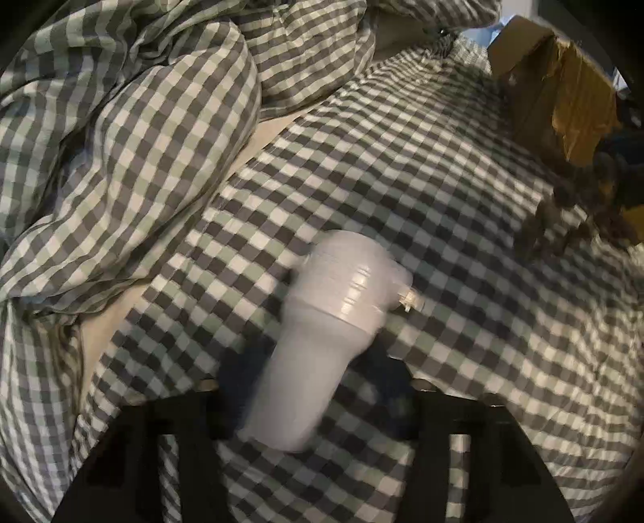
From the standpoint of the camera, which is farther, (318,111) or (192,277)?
(318,111)

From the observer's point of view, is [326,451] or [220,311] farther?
[220,311]

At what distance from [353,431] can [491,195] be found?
0.186m

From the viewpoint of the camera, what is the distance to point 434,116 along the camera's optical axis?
7.13 inches

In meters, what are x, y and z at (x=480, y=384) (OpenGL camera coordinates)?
(0.091, -0.059, -0.102)

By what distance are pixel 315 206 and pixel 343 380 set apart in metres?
0.104

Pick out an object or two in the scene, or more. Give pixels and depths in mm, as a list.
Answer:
- gingham bedsheet (443, 200): 148 mm
- white bottle (323, 345): 91 mm

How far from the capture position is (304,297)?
0.094 metres

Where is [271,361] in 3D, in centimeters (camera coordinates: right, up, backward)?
(-1.7, -3.4, -9.5)

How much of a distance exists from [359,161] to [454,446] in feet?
0.619

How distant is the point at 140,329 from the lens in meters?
0.126

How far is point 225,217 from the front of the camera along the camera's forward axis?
0.150 metres

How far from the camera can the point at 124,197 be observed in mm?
112

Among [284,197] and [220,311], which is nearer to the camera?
[220,311]

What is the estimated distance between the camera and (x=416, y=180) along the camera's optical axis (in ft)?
0.508

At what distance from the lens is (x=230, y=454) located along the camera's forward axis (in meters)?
0.102

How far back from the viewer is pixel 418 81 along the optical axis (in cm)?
21.3

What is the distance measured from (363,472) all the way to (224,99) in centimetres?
23.8
